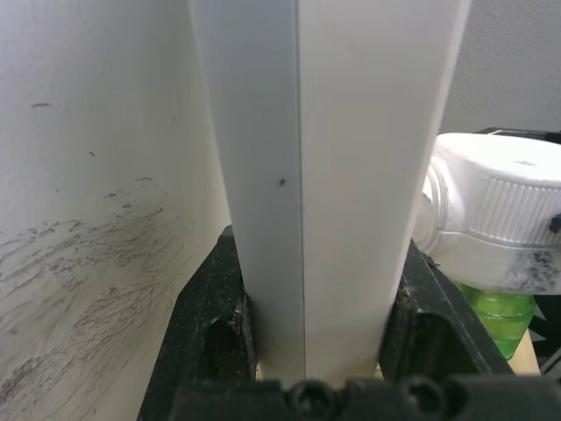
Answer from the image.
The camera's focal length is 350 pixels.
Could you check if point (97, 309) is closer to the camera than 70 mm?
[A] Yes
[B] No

[B] No

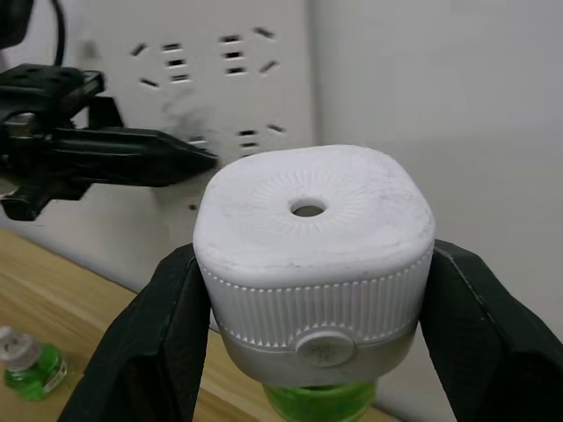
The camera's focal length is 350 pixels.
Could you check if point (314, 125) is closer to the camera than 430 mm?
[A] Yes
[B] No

[A] Yes

